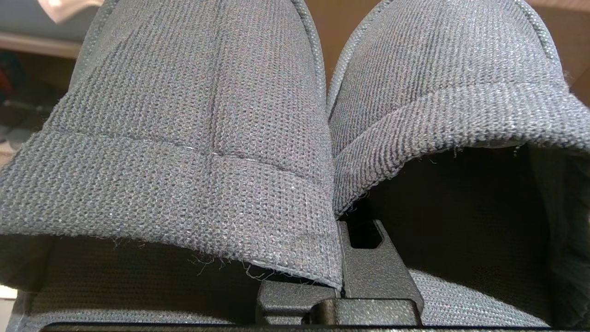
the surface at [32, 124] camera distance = 85 centimetres
